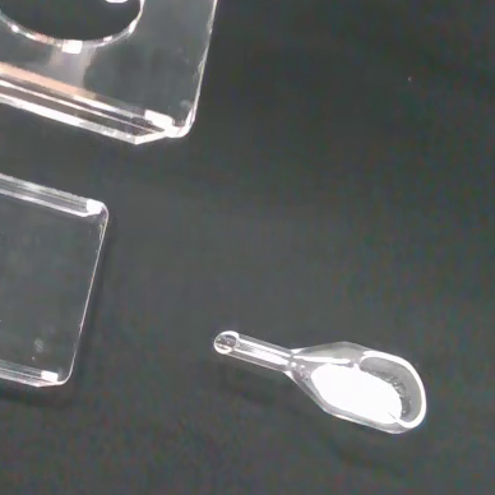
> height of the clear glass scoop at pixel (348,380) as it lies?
About 24 millimeters
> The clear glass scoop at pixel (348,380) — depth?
About 375 millimeters
